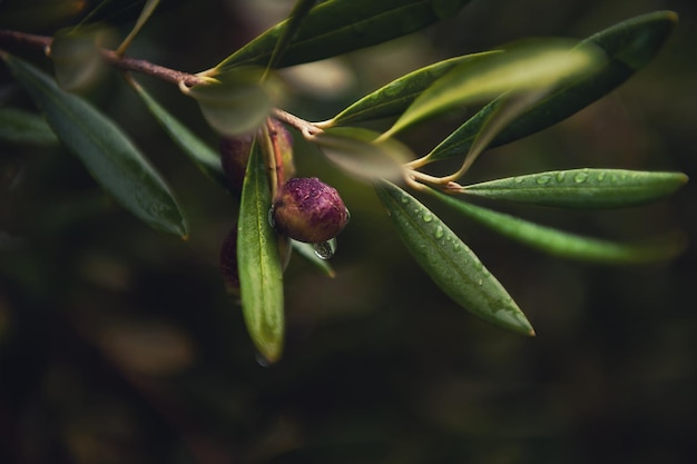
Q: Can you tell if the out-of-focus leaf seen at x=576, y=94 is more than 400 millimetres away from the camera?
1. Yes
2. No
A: 2.
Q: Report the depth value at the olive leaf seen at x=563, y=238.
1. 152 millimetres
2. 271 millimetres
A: 2.
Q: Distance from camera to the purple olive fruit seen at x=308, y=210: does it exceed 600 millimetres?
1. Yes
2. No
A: 2.
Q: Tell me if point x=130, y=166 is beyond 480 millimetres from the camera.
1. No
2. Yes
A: 1.
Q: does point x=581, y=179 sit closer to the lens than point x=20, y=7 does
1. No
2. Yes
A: 2.
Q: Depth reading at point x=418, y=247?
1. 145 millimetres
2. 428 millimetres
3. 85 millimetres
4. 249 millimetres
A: 4.
